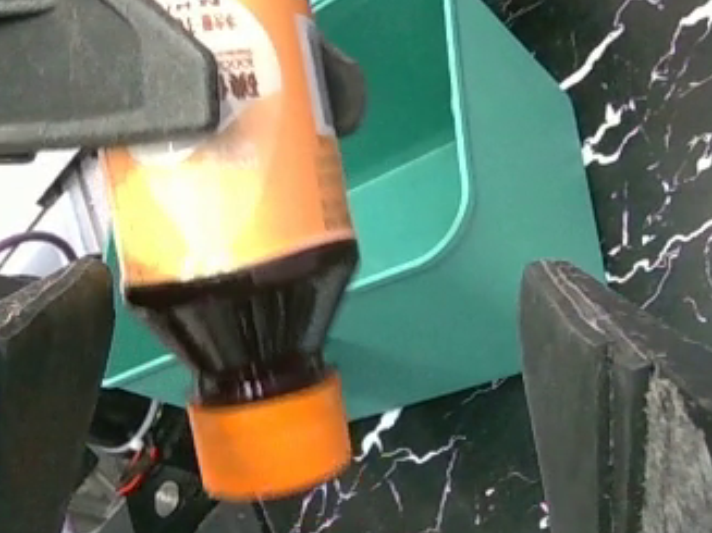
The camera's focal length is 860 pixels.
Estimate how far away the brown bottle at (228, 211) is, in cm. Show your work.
Real size ≈ 4.1 cm
Endpoints: (117, 232), (344, 191)
Size in pixels = √((344 - 117)² + (232 - 191)²) = 231 px
Depth = focal length × real size / size in pixels = 860 × 4.1 / 231 = 15.3 cm
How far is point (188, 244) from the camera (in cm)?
14.4
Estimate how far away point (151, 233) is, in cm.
14.6
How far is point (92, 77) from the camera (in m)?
0.14
